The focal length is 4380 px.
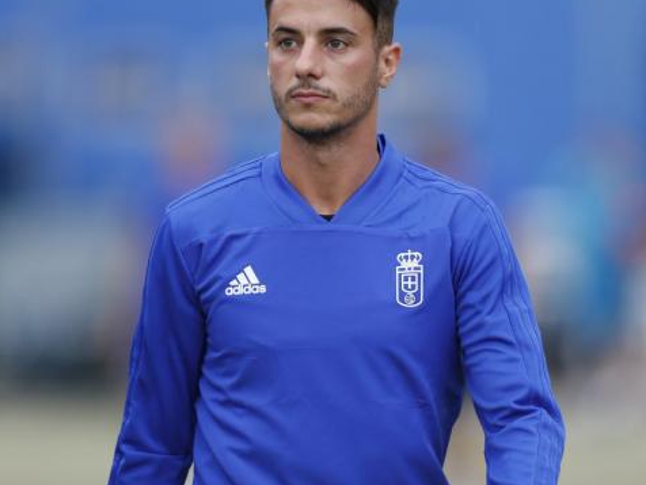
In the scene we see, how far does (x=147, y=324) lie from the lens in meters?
10.8

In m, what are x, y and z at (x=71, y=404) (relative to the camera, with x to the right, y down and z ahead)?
(-2.09, 1.34, 36.31)

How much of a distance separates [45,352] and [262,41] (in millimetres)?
11173

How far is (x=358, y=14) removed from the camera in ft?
34.7

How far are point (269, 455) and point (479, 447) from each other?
14359mm

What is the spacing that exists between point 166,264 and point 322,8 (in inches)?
30.5

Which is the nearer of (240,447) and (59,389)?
(240,447)

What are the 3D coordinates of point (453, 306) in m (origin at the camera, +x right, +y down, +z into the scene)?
(0.32, 0.15, 10.58)

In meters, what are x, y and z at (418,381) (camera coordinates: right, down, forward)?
(0.23, 0.33, 10.46)

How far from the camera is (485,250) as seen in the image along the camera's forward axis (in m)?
10.6

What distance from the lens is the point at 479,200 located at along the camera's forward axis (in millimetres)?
10802

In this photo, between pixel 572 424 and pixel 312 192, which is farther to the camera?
pixel 572 424

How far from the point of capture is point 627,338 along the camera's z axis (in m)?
33.9

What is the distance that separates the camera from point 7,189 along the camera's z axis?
4715cm

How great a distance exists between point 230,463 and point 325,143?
84cm

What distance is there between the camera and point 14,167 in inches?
1866

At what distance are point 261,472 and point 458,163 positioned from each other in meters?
14.8

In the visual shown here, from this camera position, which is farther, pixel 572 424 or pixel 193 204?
pixel 572 424

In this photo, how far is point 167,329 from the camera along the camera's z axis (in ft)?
35.4

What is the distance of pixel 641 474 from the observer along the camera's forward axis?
2756cm

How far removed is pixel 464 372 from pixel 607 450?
2005cm
